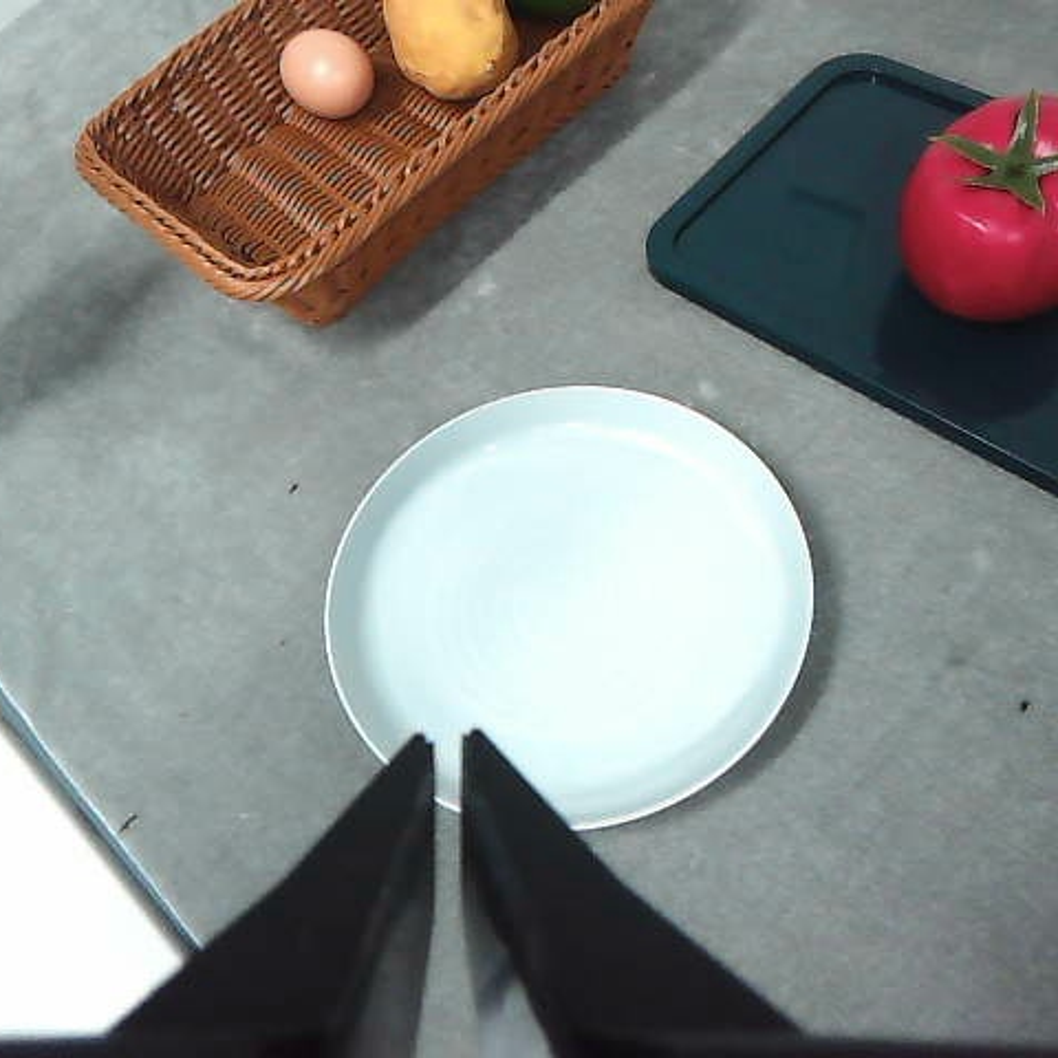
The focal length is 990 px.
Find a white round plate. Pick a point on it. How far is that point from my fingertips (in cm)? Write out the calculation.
Where the fingertips would meet: pixel (450, 764), depth ≈ 12.3 cm
White round plate: pixel (574, 578), depth ≈ 39.2 cm
Forward = object depth - fingertip depth = 39.2 - 12.3 = 26.9 cm
Right of the fingertips ≈ 5.1 cm
Down from the fingertips ≈ -0.9 cm
Straight-line distance = sqrt(forward^2 + right^2 + down^2) = sqrt(26.9^2 + 5.1^2 + (-0.9)^2) = 27.4 cm
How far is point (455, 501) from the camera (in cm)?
42.3
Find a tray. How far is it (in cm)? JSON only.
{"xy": [781, 241], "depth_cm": 44.9}
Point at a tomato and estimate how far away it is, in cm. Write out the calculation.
Position in the image: (1015, 197)
Opposite edges: (1012, 98), (1012, 318)
Apparent span = 318 - 98 = 220 px
Physical span ≈ 8.1 cm
Depth = focal length * physical span / apparent span = 990 * 8.1 / 220 = 36.5 cm
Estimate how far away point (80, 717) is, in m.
0.423
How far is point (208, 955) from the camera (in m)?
0.075
